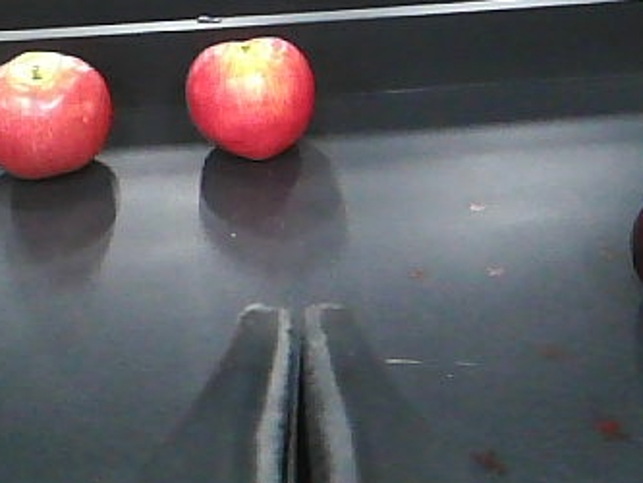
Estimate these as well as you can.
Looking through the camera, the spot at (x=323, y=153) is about 75cm away.
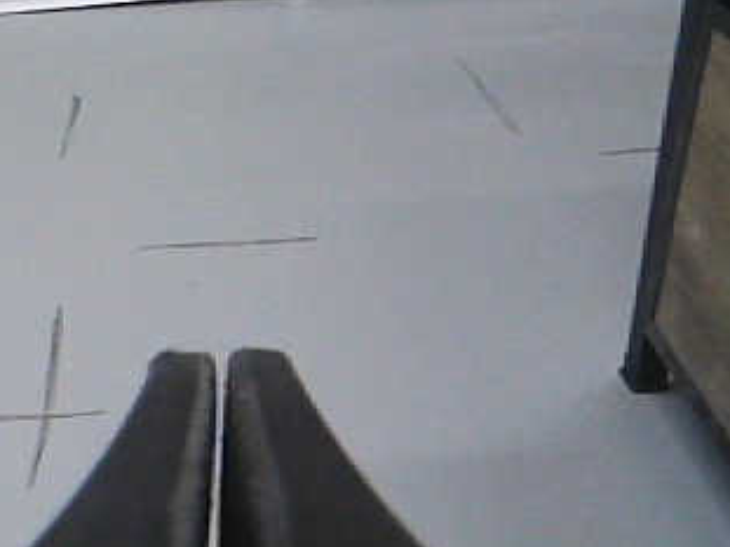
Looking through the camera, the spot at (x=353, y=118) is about 235cm away.
